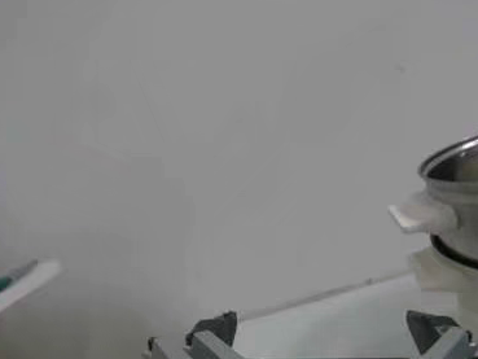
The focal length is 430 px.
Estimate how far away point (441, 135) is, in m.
0.681
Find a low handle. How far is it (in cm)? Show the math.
Pixel: (421, 214)
Edges: (400, 228), (448, 204)
Size in pixels = √((448 − 400)² + (228 − 204)²) = 54 px
Physical size ≈ 4.4 cm
Depth = focal length × physical size ÷ size in pixels = 430 × 4.4 ÷ 54 = 35.0 cm
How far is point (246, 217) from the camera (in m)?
0.720
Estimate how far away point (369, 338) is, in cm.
56.9
